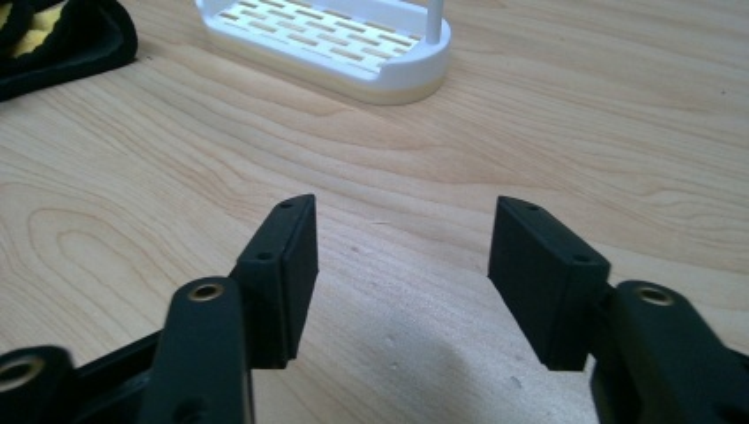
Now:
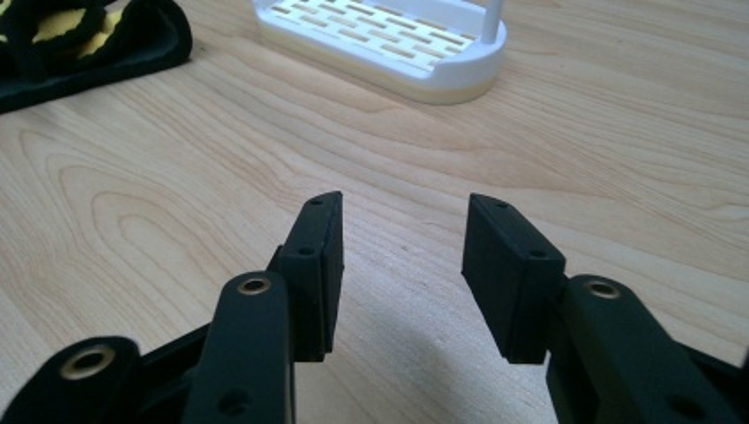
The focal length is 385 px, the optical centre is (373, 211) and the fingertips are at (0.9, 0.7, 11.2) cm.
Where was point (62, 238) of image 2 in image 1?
out of view
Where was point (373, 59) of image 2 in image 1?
[322, 62]
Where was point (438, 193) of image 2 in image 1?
[388, 193]
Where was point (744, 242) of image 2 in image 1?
[676, 225]
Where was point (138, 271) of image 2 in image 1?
[78, 288]
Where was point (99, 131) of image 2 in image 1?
[37, 145]
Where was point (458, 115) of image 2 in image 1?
[408, 115]
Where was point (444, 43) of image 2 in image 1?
[392, 44]
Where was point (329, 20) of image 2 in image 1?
[278, 25]
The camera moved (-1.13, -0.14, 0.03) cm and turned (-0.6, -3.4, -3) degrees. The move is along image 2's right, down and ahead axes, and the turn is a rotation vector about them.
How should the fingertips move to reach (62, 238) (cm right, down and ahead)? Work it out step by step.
Same point in image 1: out of view, so can't triangulate
Depth by eye ~ 15.9 cm
Right of the camera ~ -13.0 cm
Down from the camera ~ 1.1 cm
From the fingertips = (right, down, depth) - fingertips = (-13.0, 1.1, 15.9) - (0.9, 0.7, 11.2) = (-13.9, 0.4, 4.7) cm
Between the fingers? no
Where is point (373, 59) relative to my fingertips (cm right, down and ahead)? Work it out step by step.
Same point in image 1: (322, 62)
Lens distortion: small
With the camera's turn undone = (322, 62) rotated by (0.6, 3.4, 3) degrees = (353, 56)
Parallax in x = 353 - 373 = -20 px
Pixels from centre = 353 - 373 = -20 px
Depth = (focal length * move right - pixels from centre * move ahead) / parallax = (385 * (-1.13) - (-20) * 0.03) / (-20) = (-435.05 - (-0.6)) / (-20) = -434.45 / (-20) = 21.7 cm
Right of the camera = (x - centre x) * depth / focal length = (373 - 373) * 21.7 / 385 = 0.0 cm
Down from the camera = (y - centre y) * depth / focal length = (59 - 211) * 21.7 / 385 = -8.6 cm
From the fingertips = (right, down, depth) - fingertips = (0.0, -8.6, 21.7) - (0.9, 0.7, 11.2) = (-0.9, -9.3, 10.5) cm
Between the fingers? no
